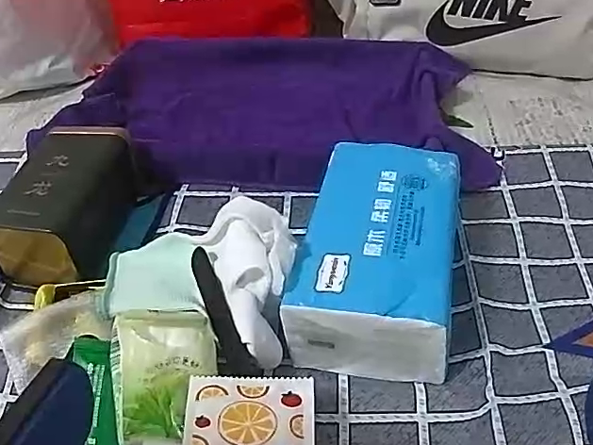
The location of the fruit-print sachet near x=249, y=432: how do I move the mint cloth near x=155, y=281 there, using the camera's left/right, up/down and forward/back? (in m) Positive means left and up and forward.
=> [-0.07, -0.06, -0.07]
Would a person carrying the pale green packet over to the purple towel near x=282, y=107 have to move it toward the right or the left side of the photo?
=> right
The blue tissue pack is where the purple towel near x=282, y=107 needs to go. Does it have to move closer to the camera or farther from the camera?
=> closer
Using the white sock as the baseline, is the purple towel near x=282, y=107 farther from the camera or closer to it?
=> farther
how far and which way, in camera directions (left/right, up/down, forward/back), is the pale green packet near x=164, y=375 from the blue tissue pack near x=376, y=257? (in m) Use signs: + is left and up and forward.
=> [0.11, -0.06, -0.03]
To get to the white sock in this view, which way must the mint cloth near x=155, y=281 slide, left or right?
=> right
